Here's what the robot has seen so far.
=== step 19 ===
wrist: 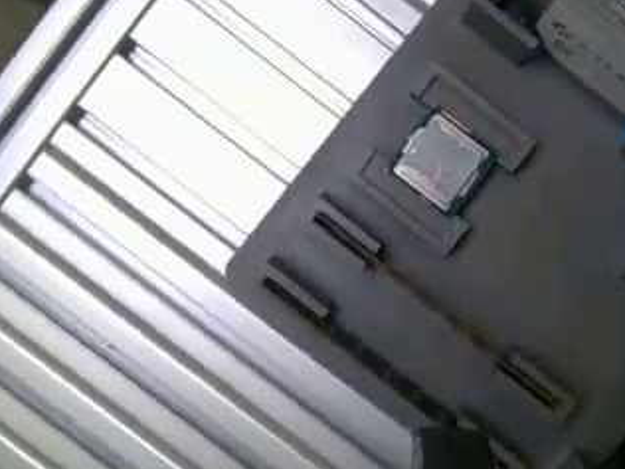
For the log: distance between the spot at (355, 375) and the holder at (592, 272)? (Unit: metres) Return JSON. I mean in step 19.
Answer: {"result_m": 0.118}
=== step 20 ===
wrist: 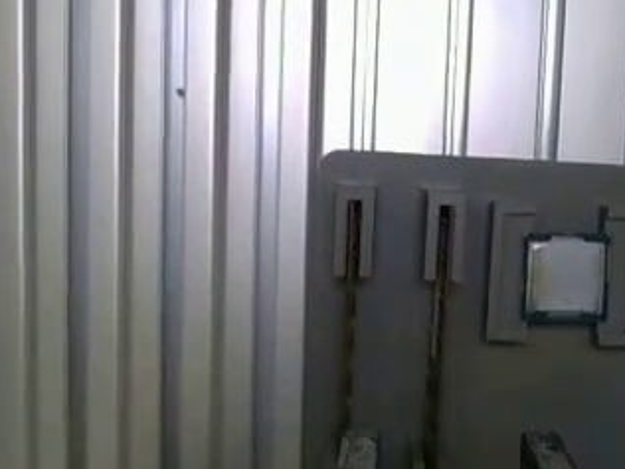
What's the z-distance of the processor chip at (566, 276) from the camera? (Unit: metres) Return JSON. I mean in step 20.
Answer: {"result_m": 0.311}
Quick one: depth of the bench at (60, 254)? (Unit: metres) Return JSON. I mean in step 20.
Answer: {"result_m": 0.345}
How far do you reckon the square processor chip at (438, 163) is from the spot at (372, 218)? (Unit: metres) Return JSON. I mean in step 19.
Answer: {"result_m": 0.039}
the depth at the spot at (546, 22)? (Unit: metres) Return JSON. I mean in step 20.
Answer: {"result_m": 0.321}
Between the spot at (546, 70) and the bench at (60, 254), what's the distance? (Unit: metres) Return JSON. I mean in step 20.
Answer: {"result_m": 0.221}
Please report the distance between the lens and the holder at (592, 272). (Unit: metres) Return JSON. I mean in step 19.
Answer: {"result_m": 0.345}
